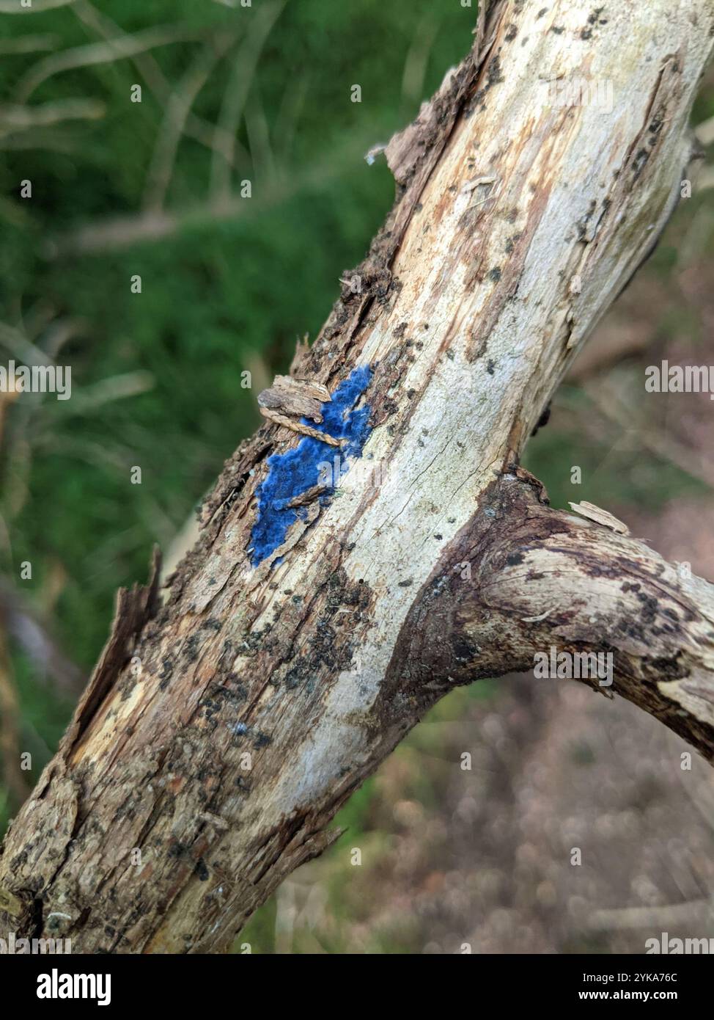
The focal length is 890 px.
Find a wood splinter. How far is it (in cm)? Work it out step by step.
Location: (298, 426)
Edge pixels: (261, 411), (341, 445)
Size in the image = sqrt((341 - 261)^2 + (445 - 411)^2) = 87 px
Physical size: about 1.7 cm
Distance = focal length * physical size / size in the image = 890 * 1.7 / 87 = 17.4 cm
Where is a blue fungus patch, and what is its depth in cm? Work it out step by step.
Location: (310, 465)
Edge pixels: (251, 561), (371, 369)
Size in the image = sqrt((371 - 251)^2 + (561 - 369)^2) = 226 px
Physical size: about 4.3 cm
Distance = focal length * physical size / size in the image = 890 * 4.3 / 226 = 16.9 cm
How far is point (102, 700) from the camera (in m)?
0.180
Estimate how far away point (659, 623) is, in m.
0.155
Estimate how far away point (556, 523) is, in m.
0.168
